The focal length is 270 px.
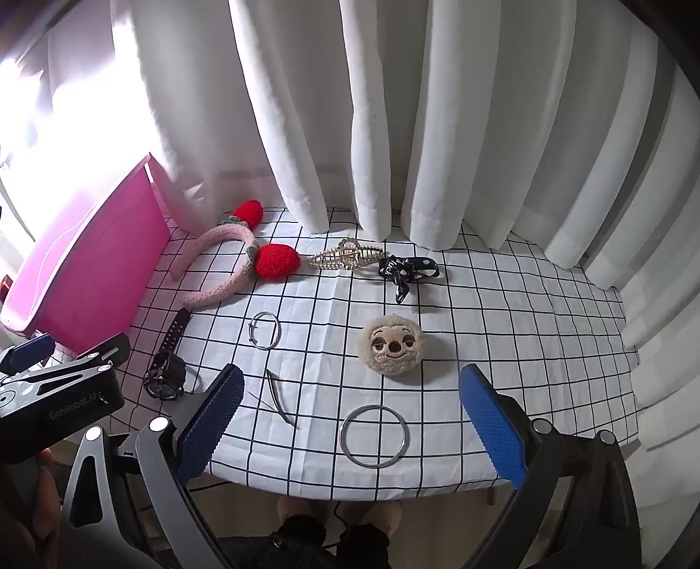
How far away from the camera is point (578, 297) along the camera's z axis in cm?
36.3

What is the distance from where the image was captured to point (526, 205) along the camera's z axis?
15.09 inches

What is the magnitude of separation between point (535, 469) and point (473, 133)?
13.13 inches

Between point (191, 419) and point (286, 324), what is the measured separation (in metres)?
0.275

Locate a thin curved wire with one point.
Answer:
(274, 395)

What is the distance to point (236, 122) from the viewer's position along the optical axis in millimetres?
339

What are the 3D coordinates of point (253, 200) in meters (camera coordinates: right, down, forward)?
(-0.177, -0.177, 0.445)

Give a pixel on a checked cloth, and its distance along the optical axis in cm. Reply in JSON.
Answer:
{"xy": [503, 315], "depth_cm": 34.7}

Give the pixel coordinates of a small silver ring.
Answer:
[265,331]

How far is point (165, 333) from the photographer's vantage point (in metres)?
0.332

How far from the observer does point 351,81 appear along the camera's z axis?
0.749ft

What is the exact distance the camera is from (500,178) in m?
0.328

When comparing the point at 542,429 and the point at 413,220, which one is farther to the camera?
the point at 413,220

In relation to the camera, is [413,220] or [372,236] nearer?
[413,220]

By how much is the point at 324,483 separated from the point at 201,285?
332 mm

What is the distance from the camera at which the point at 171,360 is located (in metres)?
0.263

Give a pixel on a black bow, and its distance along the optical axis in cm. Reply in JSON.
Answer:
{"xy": [407, 272], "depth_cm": 38.3}

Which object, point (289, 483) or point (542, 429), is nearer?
point (542, 429)

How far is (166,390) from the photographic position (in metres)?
0.256

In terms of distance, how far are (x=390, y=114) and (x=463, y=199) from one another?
0.163 m

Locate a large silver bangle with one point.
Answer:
[375,436]

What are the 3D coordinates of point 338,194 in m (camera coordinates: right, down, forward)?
(-0.022, -0.184, 0.454)
